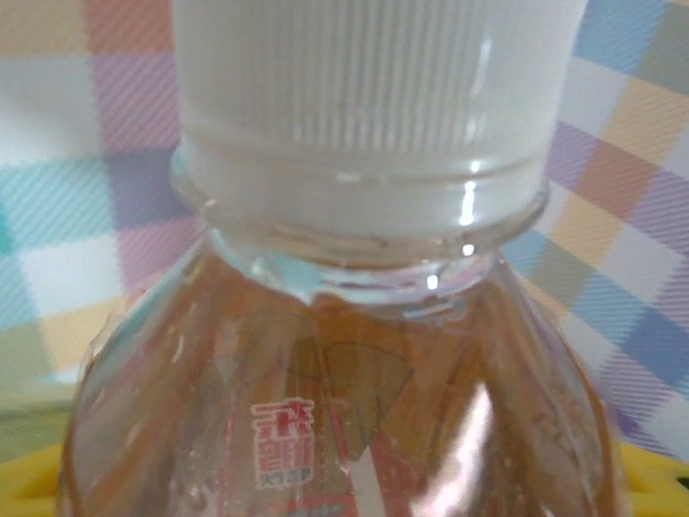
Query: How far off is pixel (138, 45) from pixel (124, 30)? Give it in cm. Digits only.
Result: 1.6
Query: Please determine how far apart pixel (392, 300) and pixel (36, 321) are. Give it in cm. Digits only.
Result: 45.7
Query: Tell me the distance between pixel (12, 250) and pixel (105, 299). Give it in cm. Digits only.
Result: 11.4
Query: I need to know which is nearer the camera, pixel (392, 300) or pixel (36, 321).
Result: pixel (392, 300)
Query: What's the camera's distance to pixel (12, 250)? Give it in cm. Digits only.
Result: 42.1
